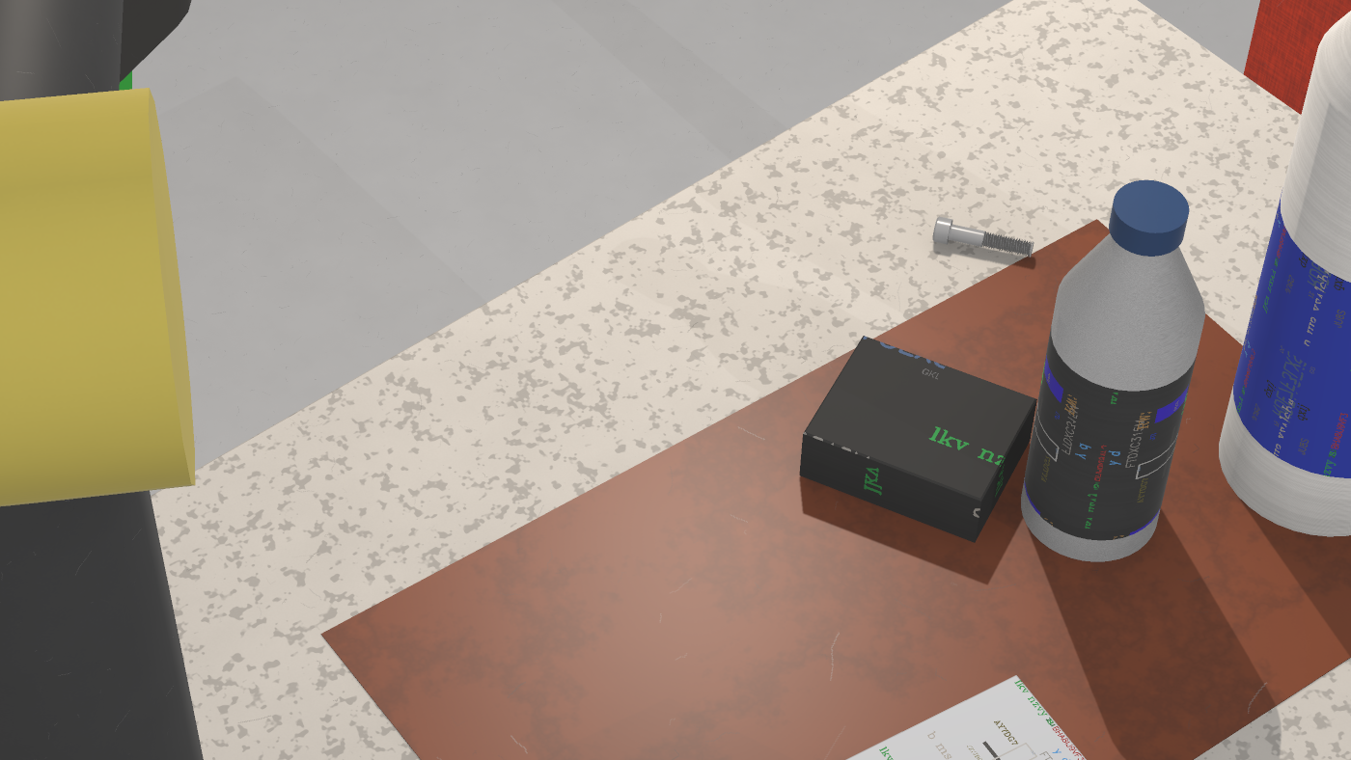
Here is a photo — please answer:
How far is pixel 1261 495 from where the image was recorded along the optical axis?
1260 millimetres

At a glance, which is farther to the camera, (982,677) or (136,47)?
(982,677)

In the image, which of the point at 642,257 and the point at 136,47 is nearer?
the point at 136,47

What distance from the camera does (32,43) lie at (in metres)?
0.65

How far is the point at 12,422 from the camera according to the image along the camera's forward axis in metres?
0.59

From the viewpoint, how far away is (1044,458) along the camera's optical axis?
1.22m

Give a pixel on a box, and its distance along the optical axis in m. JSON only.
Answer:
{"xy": [918, 438], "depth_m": 1.254}

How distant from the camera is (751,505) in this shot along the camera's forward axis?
4.151 feet

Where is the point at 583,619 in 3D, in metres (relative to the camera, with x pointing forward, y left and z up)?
(1.221, 0.039, -0.102)

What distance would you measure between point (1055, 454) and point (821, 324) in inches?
6.63

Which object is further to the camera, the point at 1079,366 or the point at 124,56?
the point at 1079,366

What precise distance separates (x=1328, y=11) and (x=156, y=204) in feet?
3.92

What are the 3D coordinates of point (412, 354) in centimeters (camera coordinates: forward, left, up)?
(132.2, 12.2, 1.2)

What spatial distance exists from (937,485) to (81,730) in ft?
1.91

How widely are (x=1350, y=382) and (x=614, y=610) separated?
0.32 metres

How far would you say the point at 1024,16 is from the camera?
1.49 m

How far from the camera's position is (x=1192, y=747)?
1.18 m

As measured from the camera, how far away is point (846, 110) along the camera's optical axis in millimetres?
1441
